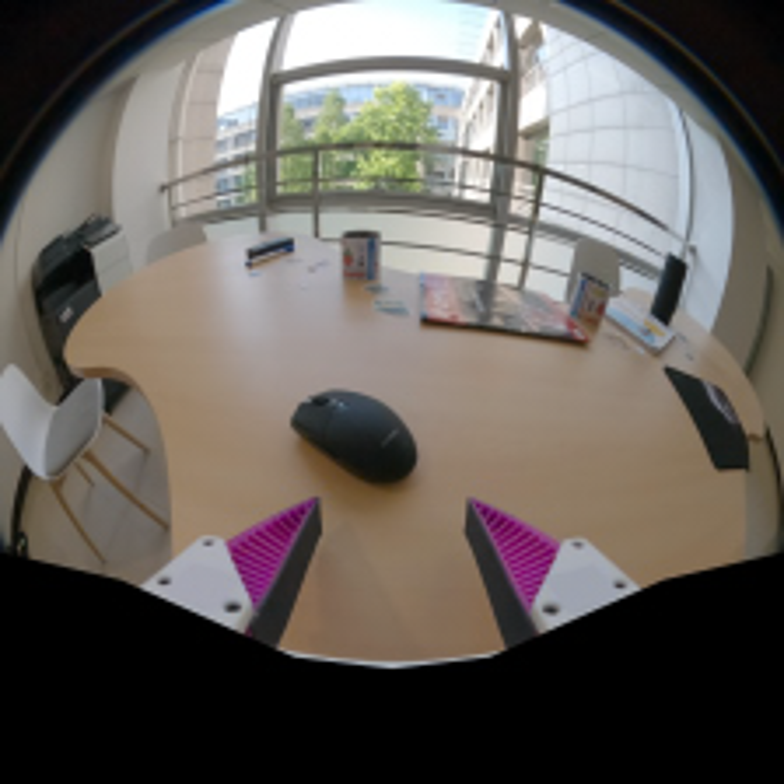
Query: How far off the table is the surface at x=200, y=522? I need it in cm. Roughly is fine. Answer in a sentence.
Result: Relative to the table, the height of the surface at x=200, y=522 is 0 centimetres.
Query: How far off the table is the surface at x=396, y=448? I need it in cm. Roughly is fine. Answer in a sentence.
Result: The surface at x=396, y=448 is 3 centimetres above the table.
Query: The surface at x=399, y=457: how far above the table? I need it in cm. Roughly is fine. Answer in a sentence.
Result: The surface at x=399, y=457 is 2 centimetres above the table.
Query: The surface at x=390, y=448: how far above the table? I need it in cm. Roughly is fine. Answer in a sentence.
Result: The surface at x=390, y=448 is 3 centimetres above the table.
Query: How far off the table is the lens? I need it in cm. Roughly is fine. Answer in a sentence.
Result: The camera is 20 centimetres above the table.
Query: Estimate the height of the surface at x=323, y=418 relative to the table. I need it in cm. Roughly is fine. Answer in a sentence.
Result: The surface at x=323, y=418 is 3 centimetres above the table.
